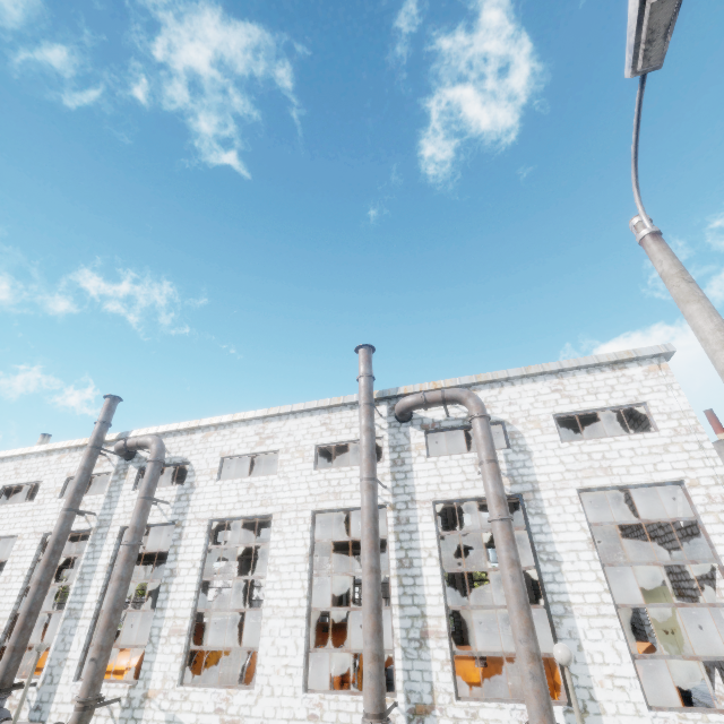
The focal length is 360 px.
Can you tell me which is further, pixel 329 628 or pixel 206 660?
pixel 329 628

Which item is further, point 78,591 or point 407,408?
point 78,591

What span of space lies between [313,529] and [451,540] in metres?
17.6

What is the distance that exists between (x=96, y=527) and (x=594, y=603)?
62.8ft

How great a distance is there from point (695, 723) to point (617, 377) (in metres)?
8.98

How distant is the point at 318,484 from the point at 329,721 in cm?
663

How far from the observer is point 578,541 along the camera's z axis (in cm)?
1064

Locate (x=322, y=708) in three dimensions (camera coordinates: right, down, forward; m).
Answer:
(-1.13, 10.02, 10.46)

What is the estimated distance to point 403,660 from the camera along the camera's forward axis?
34.3 ft

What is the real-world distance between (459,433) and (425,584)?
375 inches

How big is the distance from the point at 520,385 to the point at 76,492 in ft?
63.3

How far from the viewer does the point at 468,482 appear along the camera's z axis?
12367mm

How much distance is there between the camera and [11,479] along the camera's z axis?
1931 centimetres

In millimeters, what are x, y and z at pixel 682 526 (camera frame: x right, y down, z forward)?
(11282, 5790, 12734)

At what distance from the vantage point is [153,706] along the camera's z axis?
38.7ft

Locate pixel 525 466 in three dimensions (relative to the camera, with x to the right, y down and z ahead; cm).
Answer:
(546, 349, 1209)

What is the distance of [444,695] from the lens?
32.2 feet

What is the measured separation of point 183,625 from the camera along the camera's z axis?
1282 centimetres

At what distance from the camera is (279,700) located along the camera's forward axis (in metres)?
10.9

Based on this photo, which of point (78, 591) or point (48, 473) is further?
point (48, 473)

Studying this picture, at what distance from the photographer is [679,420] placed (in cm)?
1143

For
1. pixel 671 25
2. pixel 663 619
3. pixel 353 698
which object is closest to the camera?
pixel 671 25

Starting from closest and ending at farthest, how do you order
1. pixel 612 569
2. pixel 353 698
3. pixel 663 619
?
pixel 353 698, pixel 663 619, pixel 612 569
